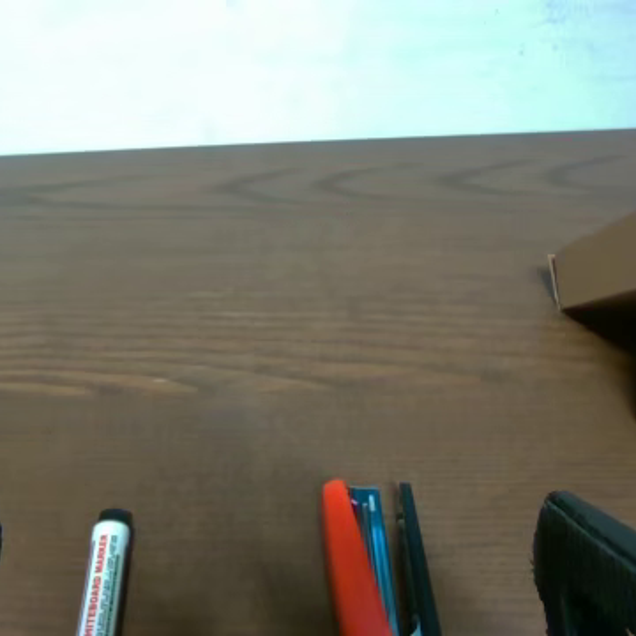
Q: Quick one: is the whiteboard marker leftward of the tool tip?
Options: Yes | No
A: Yes
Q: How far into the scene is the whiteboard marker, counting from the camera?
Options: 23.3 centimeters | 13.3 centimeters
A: 23.3 centimeters
